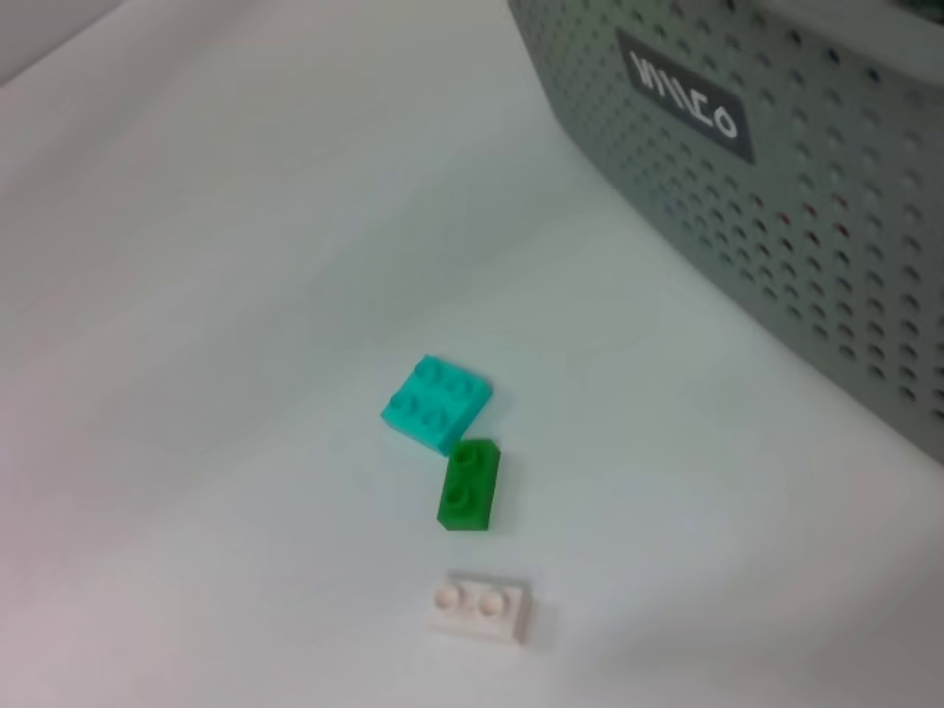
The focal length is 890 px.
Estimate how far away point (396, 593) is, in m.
0.308
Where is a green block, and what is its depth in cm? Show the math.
Pixel: (463, 505)
Edge pixels: (461, 530), (476, 440)
Span in the image = √((476 - 461)² + (530 - 440)²) = 91 px
True span ≈ 3.3 cm
Depth = focal length · true span / span in the image = 890 · 3.3 / 91 = 32.3 cm
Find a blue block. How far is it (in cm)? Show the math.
Pixel: (440, 398)
Edge pixels: (413, 436), (461, 369)
Span in the image = √((461 - 413)² + (436 - 369)²) = 82 px
True span ≈ 3.2 cm
Depth = focal length · true span / span in the image = 890 · 3.2 / 82 = 34.7 cm
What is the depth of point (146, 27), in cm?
62.6
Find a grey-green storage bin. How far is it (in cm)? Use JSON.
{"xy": [769, 129], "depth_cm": 21.1}
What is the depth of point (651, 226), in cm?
35.4
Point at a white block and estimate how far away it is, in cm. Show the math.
Pixel: (474, 608)
Edge pixels: (433, 600), (525, 615)
Span in the image = √((525 - 433)² + (615 - 600)²) = 93 px
True span ≈ 3.1 cm
Depth = focal length · true span / span in the image = 890 · 3.1 / 93 = 29.7 cm
